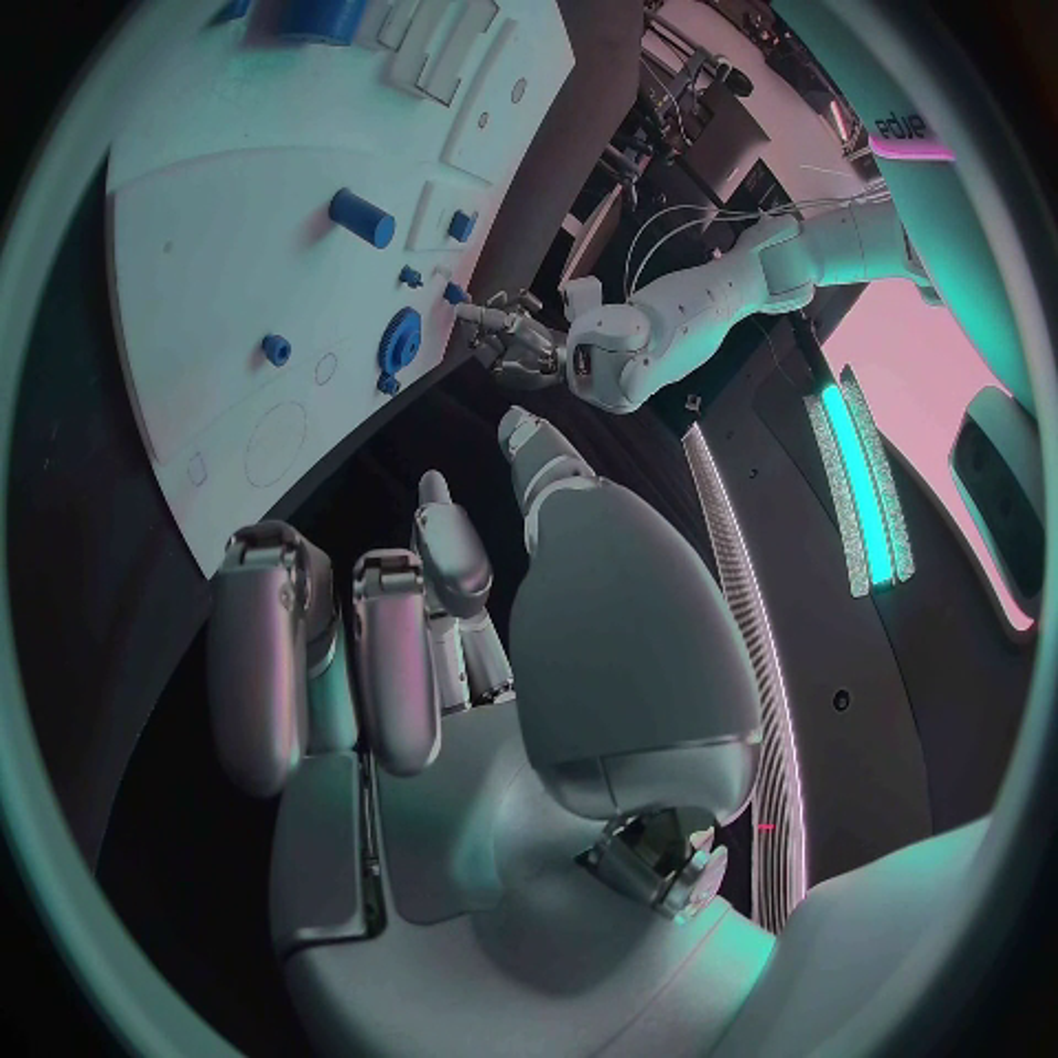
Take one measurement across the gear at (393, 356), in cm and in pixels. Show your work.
Physical size ≈ 7.4 cm
Endpoints: (379, 387), (416, 312)
Apparent size = √((416 − 379)² + (387 − 312)²) = 84 px
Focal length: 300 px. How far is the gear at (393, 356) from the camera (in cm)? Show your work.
Depth = focal length × physical size ÷ apparent size = 300 × 7.4 ÷ 84 = 26.4 cm
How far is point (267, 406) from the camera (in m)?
0.151
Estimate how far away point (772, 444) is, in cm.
157.0
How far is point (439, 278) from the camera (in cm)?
27.6
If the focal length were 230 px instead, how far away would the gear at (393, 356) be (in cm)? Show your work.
Depth = focal length × physical size ÷ apparent size = 230 × 7.4 ÷ 84 = 20.3 cm
